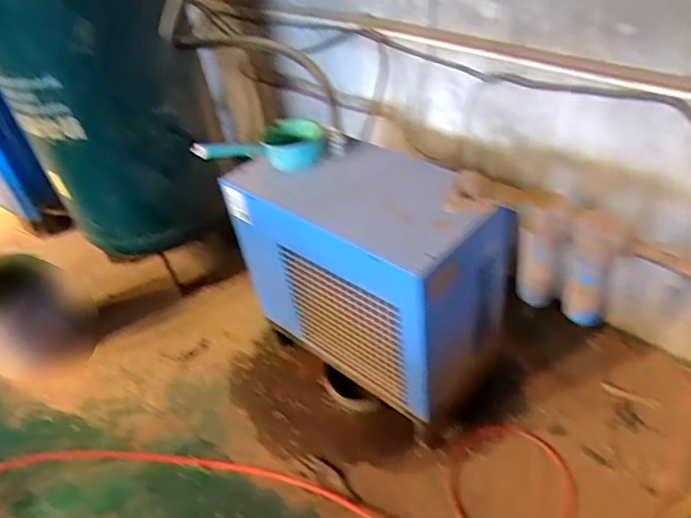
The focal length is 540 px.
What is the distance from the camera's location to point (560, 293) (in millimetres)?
1239

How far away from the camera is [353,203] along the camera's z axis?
152.0cm

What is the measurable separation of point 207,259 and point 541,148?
52.78 inches

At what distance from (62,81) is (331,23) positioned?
3.025ft

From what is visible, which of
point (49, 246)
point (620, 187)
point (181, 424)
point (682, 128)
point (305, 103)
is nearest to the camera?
point (682, 128)

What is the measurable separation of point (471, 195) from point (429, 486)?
0.787 m

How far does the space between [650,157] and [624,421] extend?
0.752 m

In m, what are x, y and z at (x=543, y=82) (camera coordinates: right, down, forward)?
(0.559, -0.495, 1.486)

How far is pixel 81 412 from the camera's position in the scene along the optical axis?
1799 mm

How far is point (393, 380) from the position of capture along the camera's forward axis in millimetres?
1445

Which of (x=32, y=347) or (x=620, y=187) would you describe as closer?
(x=620, y=187)

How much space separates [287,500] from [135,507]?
0.420 m

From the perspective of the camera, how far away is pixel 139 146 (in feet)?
5.964

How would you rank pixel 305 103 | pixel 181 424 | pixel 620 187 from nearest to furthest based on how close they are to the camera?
pixel 620 187
pixel 181 424
pixel 305 103

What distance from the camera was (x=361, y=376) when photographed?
5.204 ft

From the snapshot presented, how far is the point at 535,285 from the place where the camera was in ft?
4.070

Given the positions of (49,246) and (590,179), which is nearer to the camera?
(590,179)

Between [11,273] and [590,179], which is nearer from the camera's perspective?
[590,179]

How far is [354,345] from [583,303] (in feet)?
2.028

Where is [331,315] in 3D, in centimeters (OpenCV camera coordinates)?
(-3.7, 15.6, 150.7)

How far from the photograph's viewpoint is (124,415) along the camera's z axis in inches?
69.63

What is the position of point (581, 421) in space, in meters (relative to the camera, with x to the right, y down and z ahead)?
(0.691, 0.476, 1.541)

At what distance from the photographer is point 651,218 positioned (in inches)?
55.52
